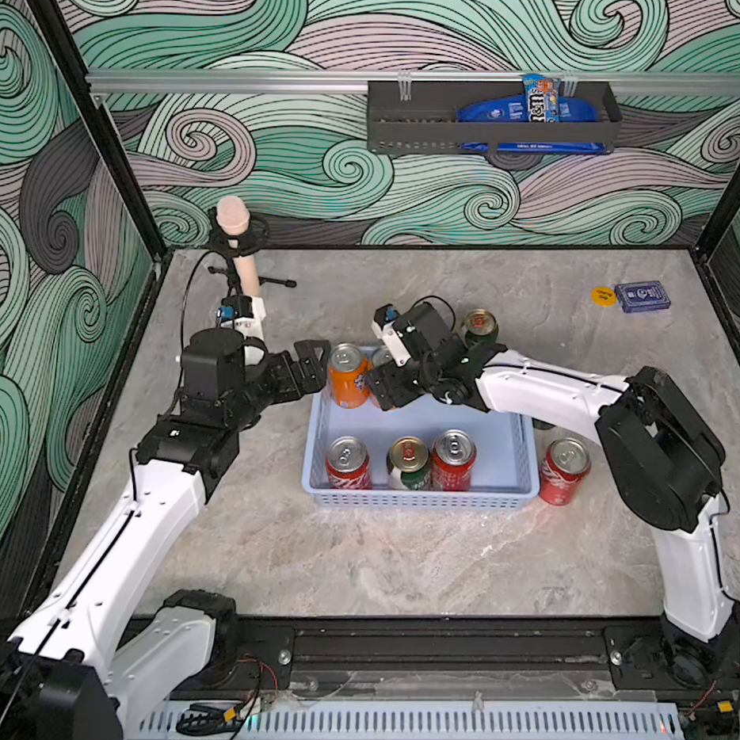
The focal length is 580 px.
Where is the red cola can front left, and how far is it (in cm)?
(348, 459), 80.9 cm
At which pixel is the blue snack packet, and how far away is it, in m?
(543, 99), 0.919 m
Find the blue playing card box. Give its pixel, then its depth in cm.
(648, 295), 113.3 cm
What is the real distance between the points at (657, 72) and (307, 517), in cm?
92.1
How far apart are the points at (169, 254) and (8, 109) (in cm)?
47.6
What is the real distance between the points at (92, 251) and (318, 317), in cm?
41.9
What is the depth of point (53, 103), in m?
0.922
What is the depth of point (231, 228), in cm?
89.4
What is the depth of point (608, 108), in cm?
96.0
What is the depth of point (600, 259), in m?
1.228
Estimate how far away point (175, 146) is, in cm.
109.5
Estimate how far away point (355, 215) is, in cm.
121.0
